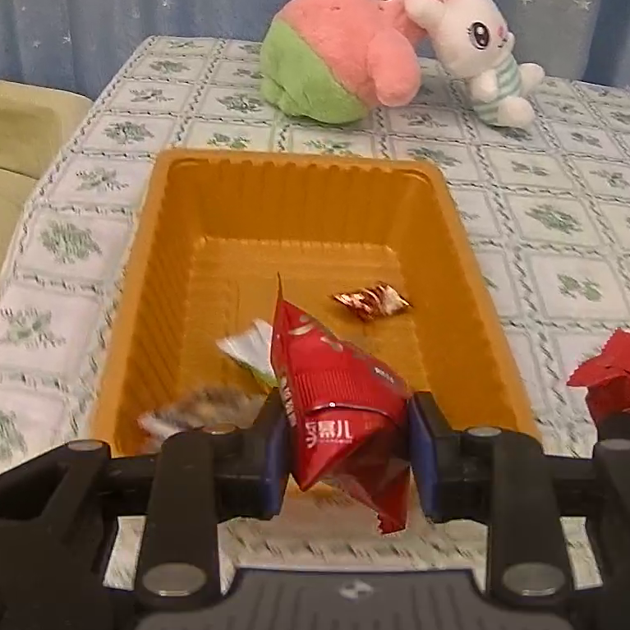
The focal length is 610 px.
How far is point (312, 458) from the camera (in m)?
0.119
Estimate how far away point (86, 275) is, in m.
0.414
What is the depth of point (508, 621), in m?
0.054
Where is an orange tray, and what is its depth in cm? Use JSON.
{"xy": [227, 223], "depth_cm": 46.2}
